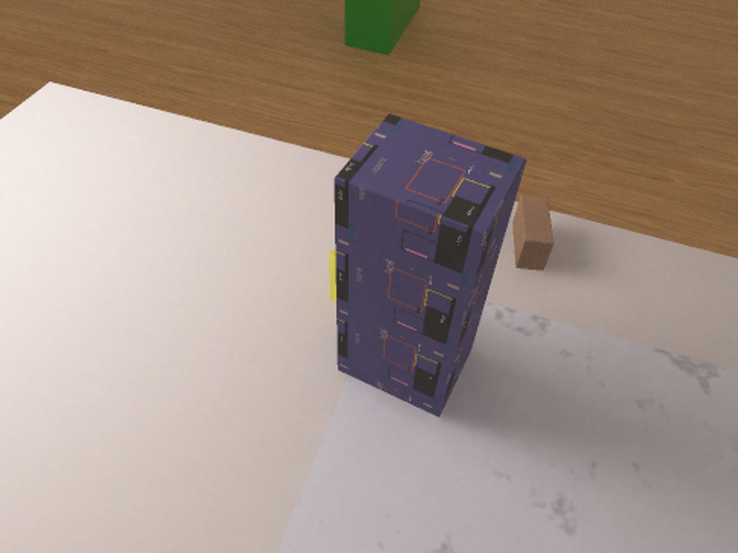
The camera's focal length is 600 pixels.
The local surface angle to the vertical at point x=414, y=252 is 0°.
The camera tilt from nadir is 40°.
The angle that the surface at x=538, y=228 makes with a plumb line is 90°.
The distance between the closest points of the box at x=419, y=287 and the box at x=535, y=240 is 89 mm.
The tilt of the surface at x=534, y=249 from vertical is 2°.
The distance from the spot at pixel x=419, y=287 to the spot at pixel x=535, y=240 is 179 mm.
